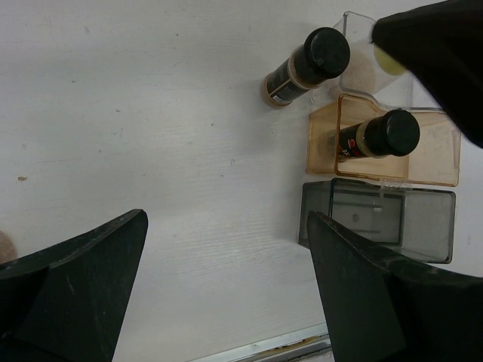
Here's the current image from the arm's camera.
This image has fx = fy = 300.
fingers to the black-capped condiment bottle at pixel (319,60) how far
Options: 105 mm | 46 mm | 70 mm | 159 mm
159 mm
does the gripper need to shift right to line up with the black-capped spice jar at pixel (391,133)
Options: Yes | No
Yes
